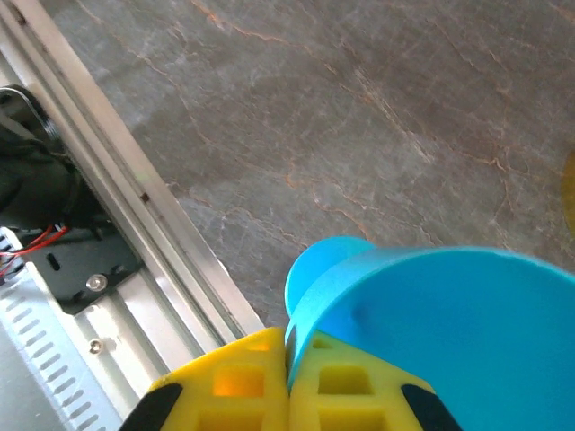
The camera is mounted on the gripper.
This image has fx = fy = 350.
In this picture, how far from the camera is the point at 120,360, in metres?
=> That's 0.273 m.
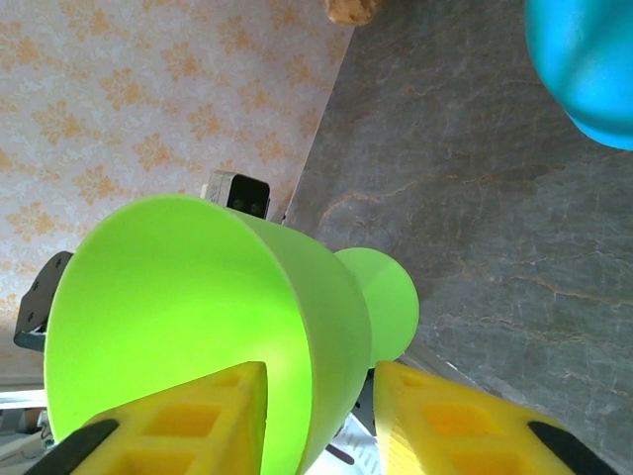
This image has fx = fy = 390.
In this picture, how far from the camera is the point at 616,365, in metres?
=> That's 0.281 m.
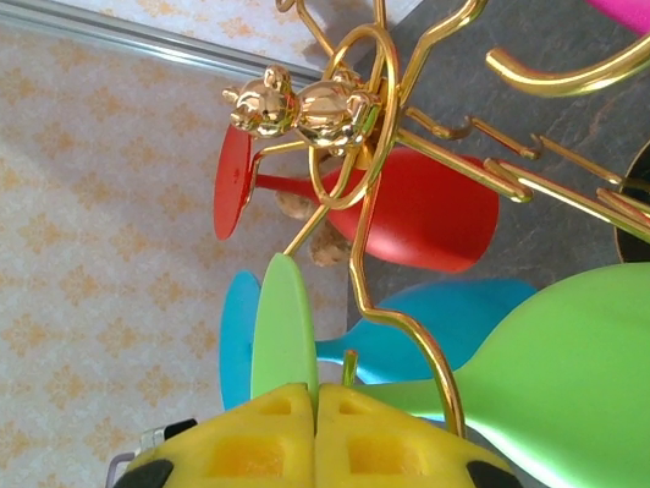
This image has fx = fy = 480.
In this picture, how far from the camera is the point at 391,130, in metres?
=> That's 0.147 m.
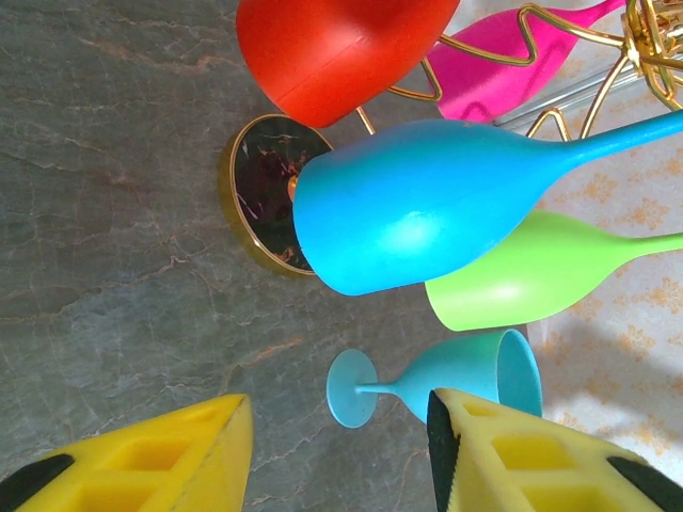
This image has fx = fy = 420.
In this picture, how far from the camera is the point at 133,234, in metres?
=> That's 0.293 m.
